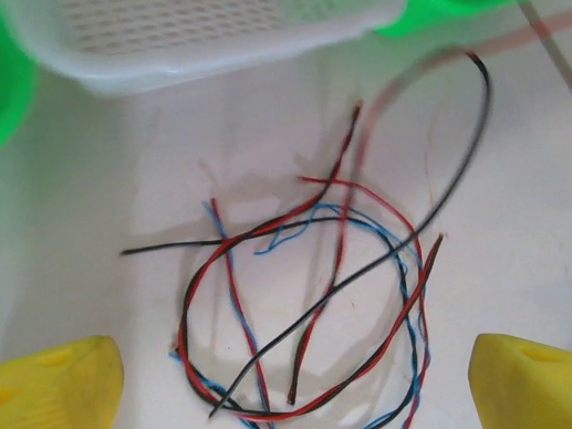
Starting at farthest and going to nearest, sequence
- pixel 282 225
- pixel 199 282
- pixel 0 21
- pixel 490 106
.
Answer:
pixel 490 106 > pixel 282 225 > pixel 199 282 > pixel 0 21

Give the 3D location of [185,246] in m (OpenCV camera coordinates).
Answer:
(-0.071, 0.022, 0.310)

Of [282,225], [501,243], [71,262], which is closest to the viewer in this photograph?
[71,262]

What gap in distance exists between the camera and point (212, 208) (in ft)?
1.064

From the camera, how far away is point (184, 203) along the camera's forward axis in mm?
317

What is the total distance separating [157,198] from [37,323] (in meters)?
0.108

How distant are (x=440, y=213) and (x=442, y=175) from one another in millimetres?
41

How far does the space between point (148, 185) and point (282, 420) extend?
0.623 ft

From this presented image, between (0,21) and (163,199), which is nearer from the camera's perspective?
(0,21)

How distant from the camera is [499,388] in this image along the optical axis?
8.4 centimetres

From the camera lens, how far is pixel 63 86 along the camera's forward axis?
11.96 inches

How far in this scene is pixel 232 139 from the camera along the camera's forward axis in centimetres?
34.6

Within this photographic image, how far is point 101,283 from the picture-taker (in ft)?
0.928

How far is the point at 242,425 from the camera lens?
11.65 inches

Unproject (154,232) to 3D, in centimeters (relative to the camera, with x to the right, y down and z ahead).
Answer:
(-9.2, 1.3, 30.4)

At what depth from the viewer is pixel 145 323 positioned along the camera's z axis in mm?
288

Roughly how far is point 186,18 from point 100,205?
17.0 centimetres

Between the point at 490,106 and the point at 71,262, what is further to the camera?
the point at 490,106

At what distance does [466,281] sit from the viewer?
15.86 inches

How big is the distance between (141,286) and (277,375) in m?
0.114

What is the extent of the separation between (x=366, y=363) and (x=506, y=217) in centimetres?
22.5

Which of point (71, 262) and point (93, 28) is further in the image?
point (93, 28)

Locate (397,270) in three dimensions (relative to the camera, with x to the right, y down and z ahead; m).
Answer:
(0.096, 0.048, 0.376)
